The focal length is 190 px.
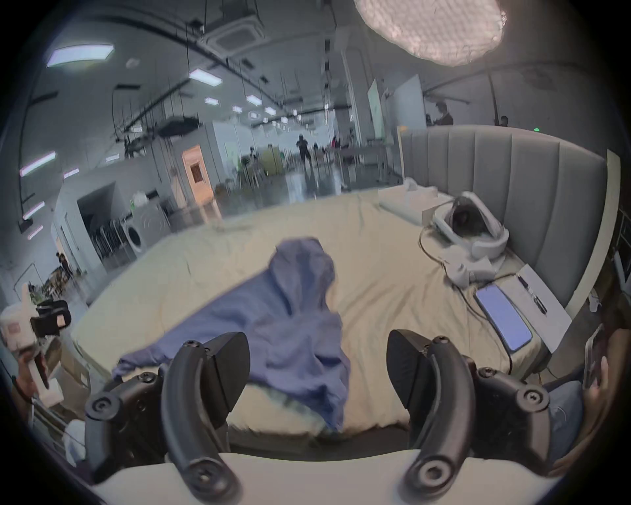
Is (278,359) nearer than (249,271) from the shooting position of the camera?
Yes

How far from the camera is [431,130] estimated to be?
2.071ft

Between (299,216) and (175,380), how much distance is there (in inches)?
34.88

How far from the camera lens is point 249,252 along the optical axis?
0.68 metres

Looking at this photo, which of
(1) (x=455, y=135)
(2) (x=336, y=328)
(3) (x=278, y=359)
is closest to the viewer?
(3) (x=278, y=359)

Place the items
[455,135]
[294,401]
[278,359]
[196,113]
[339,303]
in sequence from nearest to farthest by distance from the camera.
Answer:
[294,401] < [278,359] < [339,303] < [455,135] < [196,113]

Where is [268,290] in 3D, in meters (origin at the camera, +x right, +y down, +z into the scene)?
(-0.117, 0.096, 0.458)

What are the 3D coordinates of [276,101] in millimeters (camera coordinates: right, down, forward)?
(-1505, -5891, 5665)

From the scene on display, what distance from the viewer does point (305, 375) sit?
0.24m

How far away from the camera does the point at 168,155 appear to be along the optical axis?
5.25 m

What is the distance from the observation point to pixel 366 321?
33.6 centimetres

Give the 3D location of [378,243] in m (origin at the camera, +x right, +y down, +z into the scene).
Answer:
(0.196, -0.029, 0.565)

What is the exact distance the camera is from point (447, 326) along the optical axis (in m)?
0.27

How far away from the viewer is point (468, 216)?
1.581ft

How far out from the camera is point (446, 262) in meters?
0.42

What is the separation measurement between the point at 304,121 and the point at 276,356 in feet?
25.66

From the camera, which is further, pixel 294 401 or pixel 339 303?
pixel 339 303

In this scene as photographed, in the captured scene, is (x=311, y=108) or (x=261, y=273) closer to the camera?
(x=261, y=273)

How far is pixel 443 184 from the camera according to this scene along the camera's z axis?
66.4 cm

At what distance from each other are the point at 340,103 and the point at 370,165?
3.10m

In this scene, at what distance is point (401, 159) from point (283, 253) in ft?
3.34

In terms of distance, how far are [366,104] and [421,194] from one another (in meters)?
5.84

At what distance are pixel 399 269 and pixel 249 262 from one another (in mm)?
464
